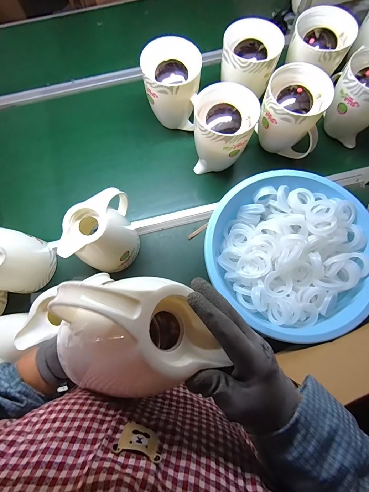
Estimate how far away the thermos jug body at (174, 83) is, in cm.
69.9
